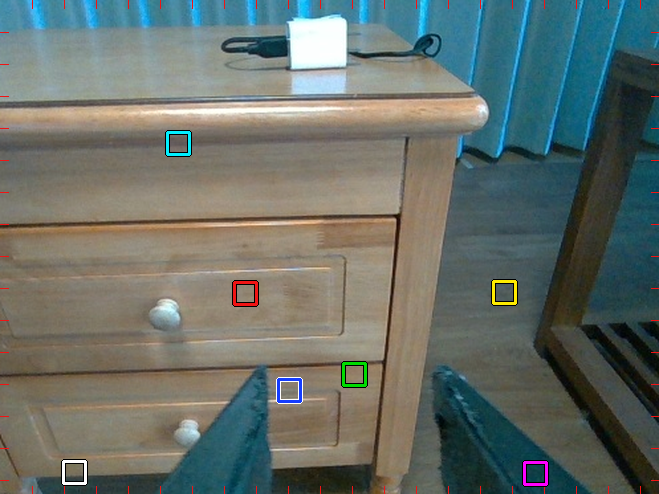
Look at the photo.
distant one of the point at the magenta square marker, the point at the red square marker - the point at the red square marker
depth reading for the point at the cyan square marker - 36.0 cm
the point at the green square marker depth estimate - 48.6 cm
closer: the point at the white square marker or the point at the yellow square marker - the point at the white square marker
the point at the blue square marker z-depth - 49.0 cm
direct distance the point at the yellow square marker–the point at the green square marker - 63.9 cm
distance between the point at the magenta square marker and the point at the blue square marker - 43.8 cm
